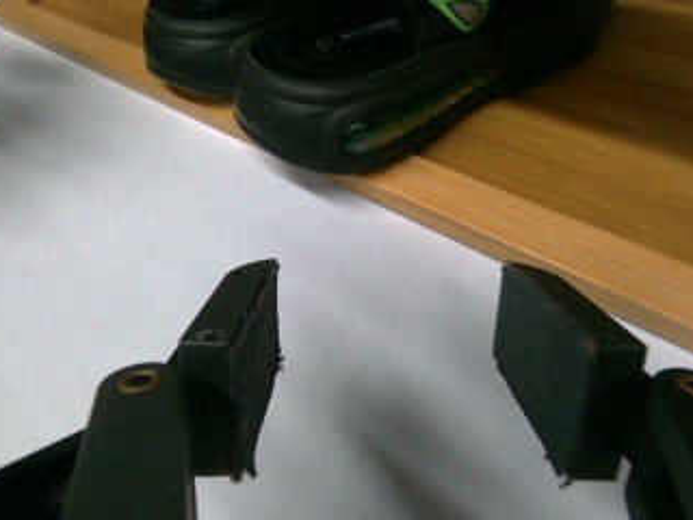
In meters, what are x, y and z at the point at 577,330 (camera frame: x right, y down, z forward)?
(0.035, 0.011, 0.072)

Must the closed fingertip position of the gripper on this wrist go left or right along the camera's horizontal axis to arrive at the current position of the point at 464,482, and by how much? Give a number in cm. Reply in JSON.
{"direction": "right", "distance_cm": 2.1}

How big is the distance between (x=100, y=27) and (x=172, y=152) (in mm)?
137

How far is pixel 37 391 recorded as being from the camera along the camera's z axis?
0.15m

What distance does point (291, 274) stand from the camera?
0.16 metres

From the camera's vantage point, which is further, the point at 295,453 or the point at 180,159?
the point at 180,159

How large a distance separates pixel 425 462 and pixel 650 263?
0.08 meters

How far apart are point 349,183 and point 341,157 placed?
20 millimetres

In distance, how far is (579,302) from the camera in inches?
3.16

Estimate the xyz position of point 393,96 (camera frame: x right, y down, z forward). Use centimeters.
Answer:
(1.5, -5.3, 15.2)

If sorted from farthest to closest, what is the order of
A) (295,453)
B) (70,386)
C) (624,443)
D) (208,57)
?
(208,57) → (70,386) → (295,453) → (624,443)

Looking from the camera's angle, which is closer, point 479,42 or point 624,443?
point 624,443

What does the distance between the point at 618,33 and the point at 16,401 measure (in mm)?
272

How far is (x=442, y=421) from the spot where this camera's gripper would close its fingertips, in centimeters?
4.1

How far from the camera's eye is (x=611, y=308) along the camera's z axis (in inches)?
5.26

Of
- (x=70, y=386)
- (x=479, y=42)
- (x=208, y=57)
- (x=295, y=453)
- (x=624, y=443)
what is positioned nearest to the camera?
(x=624, y=443)

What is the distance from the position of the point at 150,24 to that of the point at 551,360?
20.1cm

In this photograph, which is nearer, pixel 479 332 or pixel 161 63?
pixel 479 332

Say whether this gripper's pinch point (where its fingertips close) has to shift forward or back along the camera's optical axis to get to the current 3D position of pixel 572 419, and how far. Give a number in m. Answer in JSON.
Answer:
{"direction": "back", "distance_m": 0.040}

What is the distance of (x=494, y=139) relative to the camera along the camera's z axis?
0.581 ft

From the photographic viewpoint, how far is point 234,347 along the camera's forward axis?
0.07 metres

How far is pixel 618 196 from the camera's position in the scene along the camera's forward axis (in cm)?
15.4

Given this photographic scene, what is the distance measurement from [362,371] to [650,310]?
0.08 m

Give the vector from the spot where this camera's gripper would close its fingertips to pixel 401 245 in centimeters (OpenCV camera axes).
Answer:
(1.1, -1.3, 4.7)

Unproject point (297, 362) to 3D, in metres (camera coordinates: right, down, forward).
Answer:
(-0.014, 0.031, 0.140)

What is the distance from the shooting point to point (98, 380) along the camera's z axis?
14.5cm

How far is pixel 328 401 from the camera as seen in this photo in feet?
0.43
